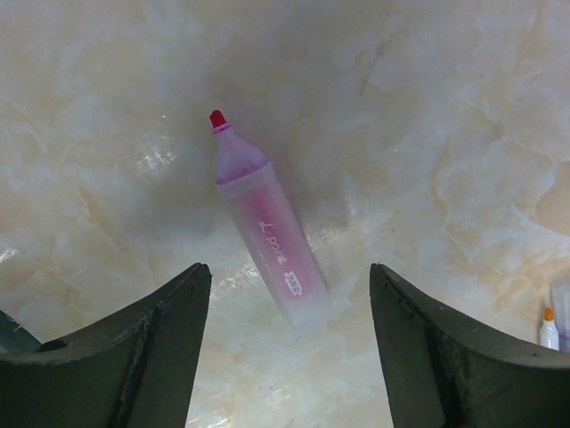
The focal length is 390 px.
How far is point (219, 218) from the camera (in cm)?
16.6
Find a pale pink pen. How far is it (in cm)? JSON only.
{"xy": [270, 234], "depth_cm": 15.9}
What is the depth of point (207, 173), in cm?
15.8
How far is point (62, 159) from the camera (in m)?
0.150
